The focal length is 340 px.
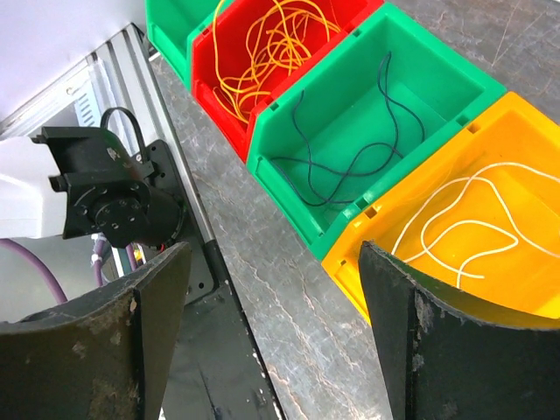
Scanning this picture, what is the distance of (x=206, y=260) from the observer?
35.4cm

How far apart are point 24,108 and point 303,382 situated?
569 millimetres

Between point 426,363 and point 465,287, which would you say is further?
point 465,287

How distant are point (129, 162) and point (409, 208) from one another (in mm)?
230

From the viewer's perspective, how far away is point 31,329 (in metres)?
0.061

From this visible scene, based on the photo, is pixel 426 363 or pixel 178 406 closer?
pixel 426 363

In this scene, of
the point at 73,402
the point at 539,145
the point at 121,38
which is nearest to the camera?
the point at 73,402

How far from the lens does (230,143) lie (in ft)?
1.146

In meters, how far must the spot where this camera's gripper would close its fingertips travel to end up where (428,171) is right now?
0.139

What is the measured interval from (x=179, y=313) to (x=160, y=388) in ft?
0.095

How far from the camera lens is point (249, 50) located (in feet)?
1.198

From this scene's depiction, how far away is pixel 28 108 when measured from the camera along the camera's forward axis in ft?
1.719

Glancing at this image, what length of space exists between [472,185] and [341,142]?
123 millimetres

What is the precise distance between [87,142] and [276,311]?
8.62 inches

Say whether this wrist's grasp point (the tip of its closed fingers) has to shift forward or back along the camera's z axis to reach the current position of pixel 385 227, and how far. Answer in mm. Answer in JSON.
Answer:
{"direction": "forward", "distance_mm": 121}

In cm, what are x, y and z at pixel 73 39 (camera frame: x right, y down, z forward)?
(-29.0, -24.2, 48.0)

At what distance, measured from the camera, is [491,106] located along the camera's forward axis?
226 millimetres

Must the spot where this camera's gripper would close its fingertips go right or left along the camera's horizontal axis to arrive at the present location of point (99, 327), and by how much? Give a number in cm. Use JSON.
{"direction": "left", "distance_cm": 3.7}

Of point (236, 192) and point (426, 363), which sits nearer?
point (426, 363)

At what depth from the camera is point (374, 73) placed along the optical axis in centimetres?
31.6

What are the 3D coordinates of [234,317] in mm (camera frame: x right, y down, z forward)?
(-44, 105, 337)

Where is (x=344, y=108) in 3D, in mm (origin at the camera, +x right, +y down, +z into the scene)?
(65, -101, 335)

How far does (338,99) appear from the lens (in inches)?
12.54

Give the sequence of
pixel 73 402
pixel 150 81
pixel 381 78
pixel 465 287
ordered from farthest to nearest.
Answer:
pixel 150 81 → pixel 381 78 → pixel 465 287 → pixel 73 402

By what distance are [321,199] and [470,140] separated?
0.140 m

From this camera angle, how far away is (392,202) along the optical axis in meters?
0.234

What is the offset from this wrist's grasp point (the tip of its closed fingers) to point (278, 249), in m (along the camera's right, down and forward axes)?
(0.002, 0.021, 0.190)
